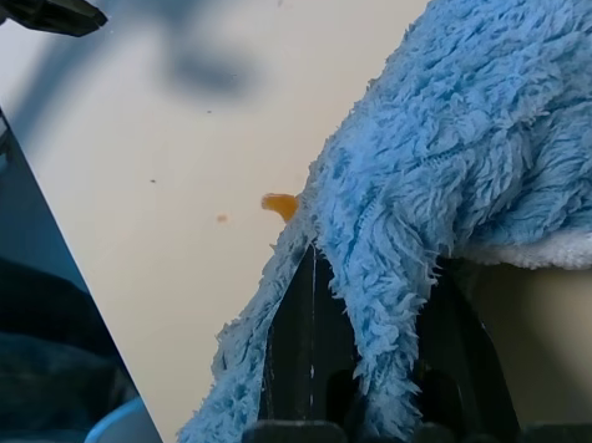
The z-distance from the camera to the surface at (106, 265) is 22.6 cm.
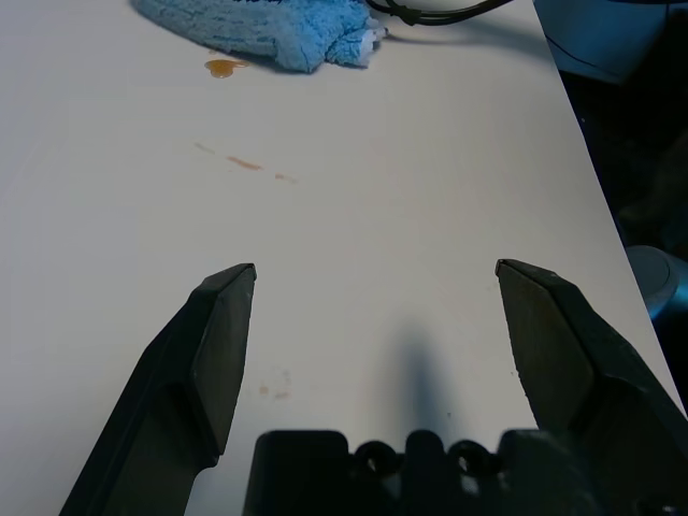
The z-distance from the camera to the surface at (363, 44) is 30.6 cm.
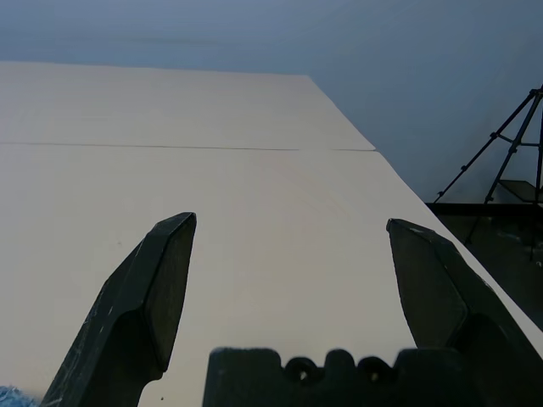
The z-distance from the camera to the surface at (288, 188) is 40.3 cm.
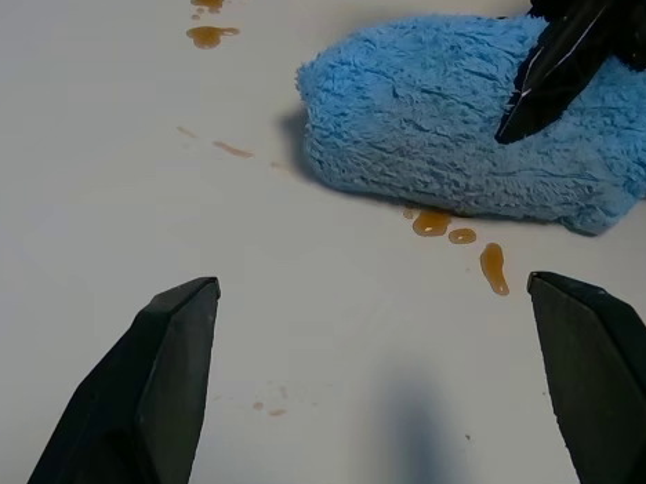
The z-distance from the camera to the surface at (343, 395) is 16.1 cm.
